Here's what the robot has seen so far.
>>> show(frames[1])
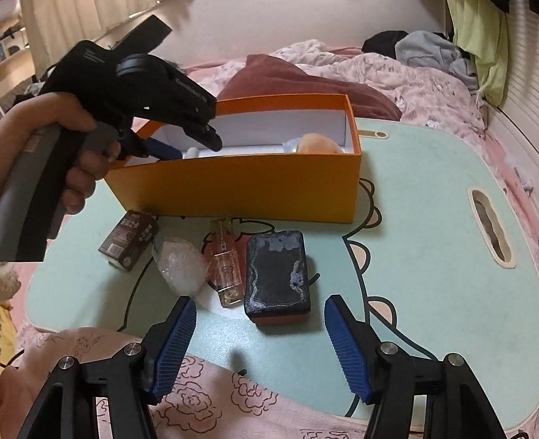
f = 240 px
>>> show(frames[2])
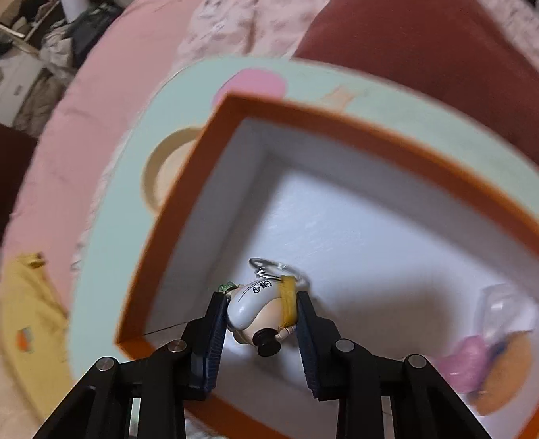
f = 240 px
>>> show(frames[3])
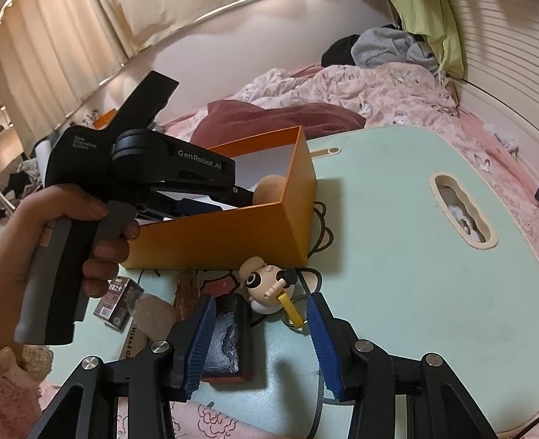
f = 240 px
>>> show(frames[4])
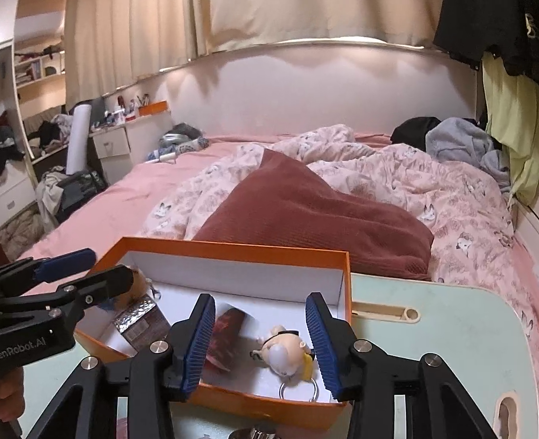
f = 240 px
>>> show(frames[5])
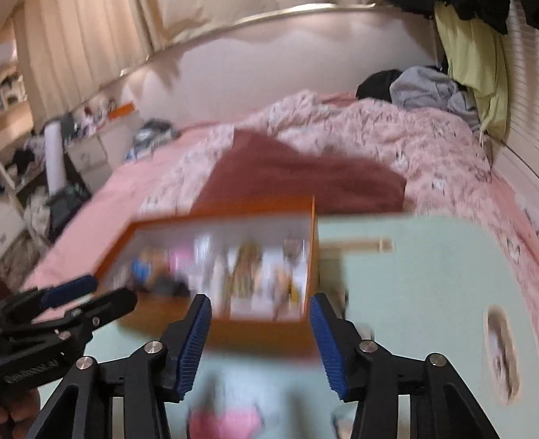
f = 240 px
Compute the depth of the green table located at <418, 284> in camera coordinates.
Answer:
8.2 inches
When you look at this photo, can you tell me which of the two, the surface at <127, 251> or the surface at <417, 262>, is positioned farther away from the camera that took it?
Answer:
The surface at <127, 251>
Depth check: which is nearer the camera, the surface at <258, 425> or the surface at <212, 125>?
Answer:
The surface at <258, 425>
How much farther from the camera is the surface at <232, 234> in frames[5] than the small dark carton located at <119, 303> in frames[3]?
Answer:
2.6 inches
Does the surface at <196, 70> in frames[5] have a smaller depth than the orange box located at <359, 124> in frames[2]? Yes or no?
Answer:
No
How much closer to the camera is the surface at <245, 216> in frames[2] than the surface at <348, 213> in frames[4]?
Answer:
6.5 inches
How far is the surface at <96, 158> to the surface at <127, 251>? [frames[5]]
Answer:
52.4 inches
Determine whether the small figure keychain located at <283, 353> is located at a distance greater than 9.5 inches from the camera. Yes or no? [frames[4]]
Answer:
No
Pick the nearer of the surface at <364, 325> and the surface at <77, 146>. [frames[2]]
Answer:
The surface at <364, 325>
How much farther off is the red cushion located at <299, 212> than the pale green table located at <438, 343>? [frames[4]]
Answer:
5.8 inches
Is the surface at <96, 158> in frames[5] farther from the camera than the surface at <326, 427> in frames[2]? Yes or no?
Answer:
Yes
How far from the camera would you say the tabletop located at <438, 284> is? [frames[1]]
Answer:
5.8 inches
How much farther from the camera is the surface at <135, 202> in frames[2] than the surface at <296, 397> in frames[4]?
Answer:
1.3 inches
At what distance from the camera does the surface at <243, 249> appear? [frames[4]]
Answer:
8.5 inches
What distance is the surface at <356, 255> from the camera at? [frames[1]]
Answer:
7.0 inches
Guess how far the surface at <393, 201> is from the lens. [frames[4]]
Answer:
23.3 inches
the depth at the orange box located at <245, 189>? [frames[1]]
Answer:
7.5 inches
